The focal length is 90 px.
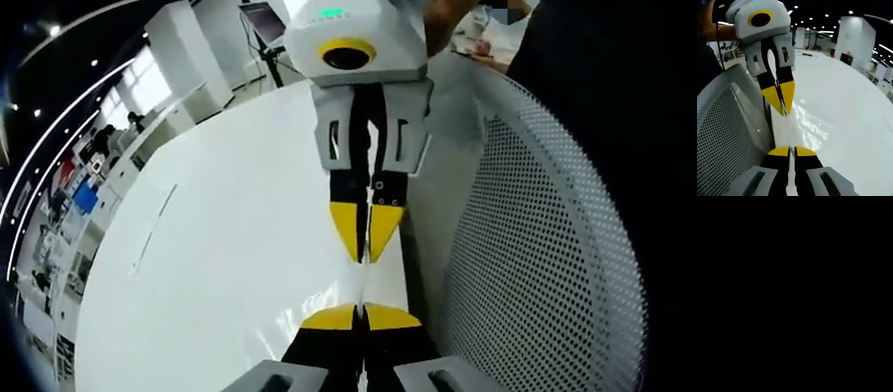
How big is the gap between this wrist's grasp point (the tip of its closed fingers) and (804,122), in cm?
11.6

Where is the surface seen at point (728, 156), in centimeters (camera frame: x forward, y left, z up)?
(8.6, 10.9, -9.4)

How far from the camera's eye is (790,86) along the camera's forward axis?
115 mm

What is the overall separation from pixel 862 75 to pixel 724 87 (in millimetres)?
1332

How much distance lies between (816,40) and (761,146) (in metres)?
5.911

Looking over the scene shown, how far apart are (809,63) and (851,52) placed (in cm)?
230.8

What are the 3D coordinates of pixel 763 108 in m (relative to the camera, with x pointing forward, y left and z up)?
(0.254, 0.098, -0.033)

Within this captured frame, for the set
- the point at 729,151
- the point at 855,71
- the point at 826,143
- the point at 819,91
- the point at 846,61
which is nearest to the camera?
the point at 729,151

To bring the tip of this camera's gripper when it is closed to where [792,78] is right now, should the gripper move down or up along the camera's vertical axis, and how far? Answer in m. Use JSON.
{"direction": "up", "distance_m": 0.092}

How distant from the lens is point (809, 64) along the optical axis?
0.700 metres

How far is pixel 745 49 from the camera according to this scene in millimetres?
103

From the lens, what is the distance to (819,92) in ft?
1.196

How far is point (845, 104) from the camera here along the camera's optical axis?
32.7 cm

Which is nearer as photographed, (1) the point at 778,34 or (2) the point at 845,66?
(1) the point at 778,34

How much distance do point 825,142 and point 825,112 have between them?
111mm

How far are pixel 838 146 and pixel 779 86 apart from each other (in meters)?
0.210

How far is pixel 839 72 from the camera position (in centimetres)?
65.7

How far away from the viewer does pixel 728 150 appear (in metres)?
0.092

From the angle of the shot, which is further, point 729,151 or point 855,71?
point 855,71

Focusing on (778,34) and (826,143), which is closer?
(778,34)

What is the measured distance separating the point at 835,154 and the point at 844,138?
0.062 m

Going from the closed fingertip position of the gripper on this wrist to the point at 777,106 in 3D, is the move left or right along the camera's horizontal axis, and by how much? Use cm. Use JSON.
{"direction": "left", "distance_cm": 3.0}

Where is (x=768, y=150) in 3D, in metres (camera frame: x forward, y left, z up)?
(0.167, 0.060, -0.120)

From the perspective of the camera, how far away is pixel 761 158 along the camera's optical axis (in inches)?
5.84

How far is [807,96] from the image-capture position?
33.5 cm

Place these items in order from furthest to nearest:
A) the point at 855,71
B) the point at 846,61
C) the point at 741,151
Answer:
the point at 846,61
the point at 855,71
the point at 741,151

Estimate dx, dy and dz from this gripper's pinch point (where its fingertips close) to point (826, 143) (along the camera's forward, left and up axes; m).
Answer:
(0.067, -0.076, -0.050)
